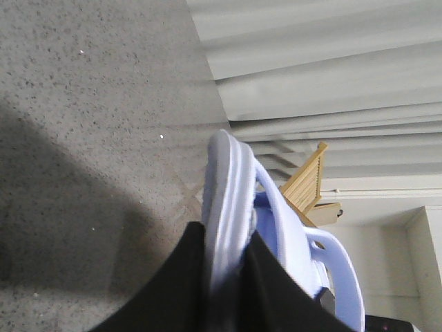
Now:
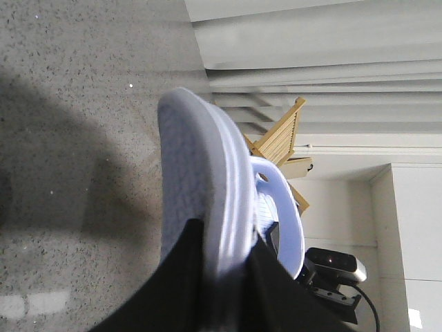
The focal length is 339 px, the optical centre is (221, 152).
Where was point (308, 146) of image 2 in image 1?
[335, 191]
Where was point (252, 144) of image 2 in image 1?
hidden
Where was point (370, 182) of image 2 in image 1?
[405, 227]
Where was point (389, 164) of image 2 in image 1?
[422, 208]
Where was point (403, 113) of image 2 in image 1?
[429, 154]
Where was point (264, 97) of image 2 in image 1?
[287, 144]
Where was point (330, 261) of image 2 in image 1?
moved
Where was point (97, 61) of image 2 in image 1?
[134, 116]
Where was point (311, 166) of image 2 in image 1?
[340, 211]
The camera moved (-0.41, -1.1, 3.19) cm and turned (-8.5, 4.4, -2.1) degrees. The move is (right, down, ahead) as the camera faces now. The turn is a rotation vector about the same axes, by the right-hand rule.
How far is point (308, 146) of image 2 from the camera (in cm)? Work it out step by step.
Same point in image 1: (335, 191)
Lens distortion: small
With the camera's turn undone = (335, 191) rotated by (8.5, -4.4, 2.1) degrees = (305, 144)
Disparity in x = 305 - 308 = -3 px, too small to triangulate
Depth: about 138.8 cm
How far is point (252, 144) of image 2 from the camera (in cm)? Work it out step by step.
Same point in image 1: hidden, so can't triangulate
Depth: about 92.6 cm
